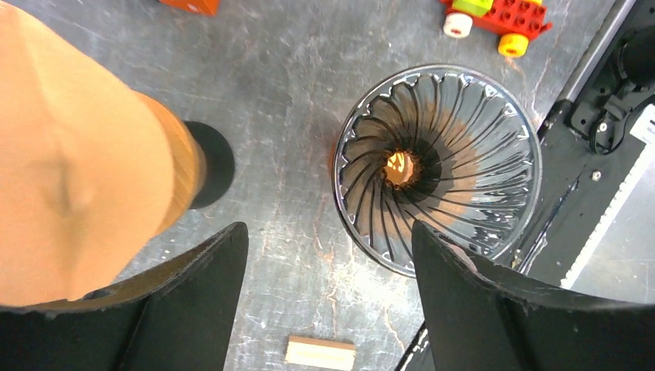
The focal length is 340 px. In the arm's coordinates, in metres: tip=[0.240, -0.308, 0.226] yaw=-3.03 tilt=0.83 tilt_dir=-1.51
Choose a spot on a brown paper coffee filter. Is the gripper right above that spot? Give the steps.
Brown paper coffee filter: pixel (87, 158)
Spot straight below the gripper: (319, 193)
Error right in the picture: about -0.126 m
Error up in the picture: about 0.033 m
Picture right, in the arm's axes = (cos(yaw), sin(yaw)) = (cos(-3.03), sin(-3.03)) = (-0.994, -0.111)
Picture up, in the arm's axes = (-sin(yaw), cos(yaw)) = (0.111, -0.994)
Move = error right * picture right + error up * picture up = -0.126 * (-0.994, -0.111) + 0.033 * (0.111, -0.994) = (0.129, -0.019) m
New position = tip + move = (0.240, -0.308) + (0.129, -0.019) = (0.369, -0.327) m
Distance to move = sqrt(0.129^2 + (-0.019)^2) = 0.130 m
Lined up (within 0.02 m)? 0.130 >= 0.02, so no
